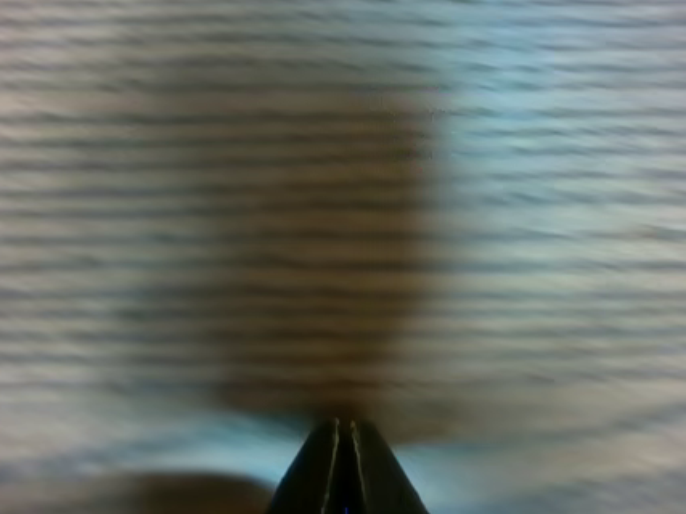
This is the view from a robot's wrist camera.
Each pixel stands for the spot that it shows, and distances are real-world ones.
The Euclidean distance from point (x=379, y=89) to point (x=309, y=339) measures 4.5 cm.
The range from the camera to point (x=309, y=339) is 9.4 cm.
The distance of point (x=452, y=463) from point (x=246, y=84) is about 7.8 cm.
